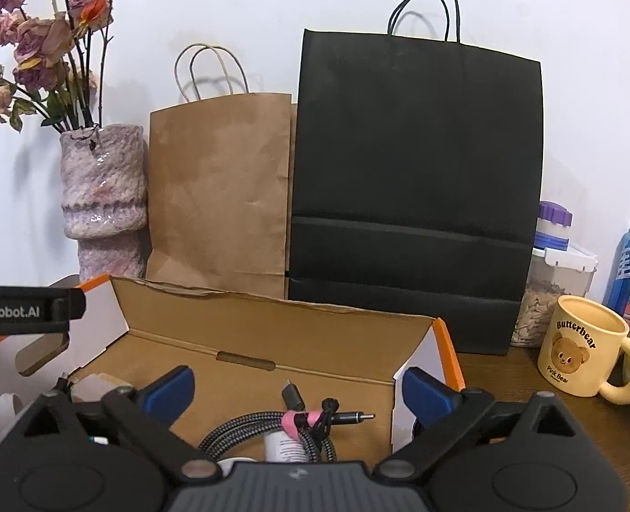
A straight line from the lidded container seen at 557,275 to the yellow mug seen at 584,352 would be 97 mm long.
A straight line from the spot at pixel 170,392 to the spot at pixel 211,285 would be 309 mm long.
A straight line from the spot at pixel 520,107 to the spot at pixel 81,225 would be 521 mm long.
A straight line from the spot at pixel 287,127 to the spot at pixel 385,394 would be 303 mm long.
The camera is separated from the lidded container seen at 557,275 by 306 mm.
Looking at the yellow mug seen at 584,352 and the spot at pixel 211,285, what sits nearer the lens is the yellow mug seen at 584,352.
